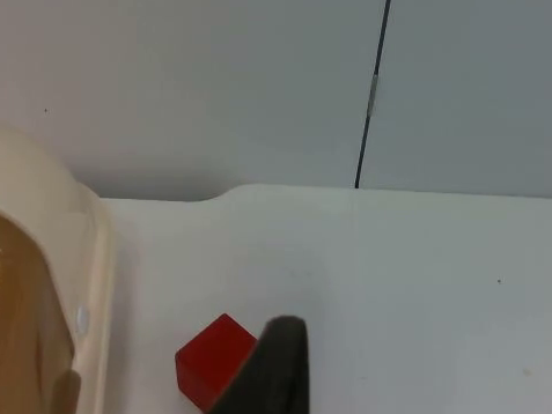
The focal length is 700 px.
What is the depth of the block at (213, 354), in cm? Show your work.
Physical size ~ 6.5 cm
Endpoints: (183, 393), (237, 323)
Size in pixels = sqrt((237 - 183)**2 + (393 - 323)**2) = 88 px
Depth = focal length * physical size / size in pixels = 700 * 6.5 / 88 = 51.7 cm
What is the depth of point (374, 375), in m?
0.562
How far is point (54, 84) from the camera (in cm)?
60.4
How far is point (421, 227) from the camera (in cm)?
68.5
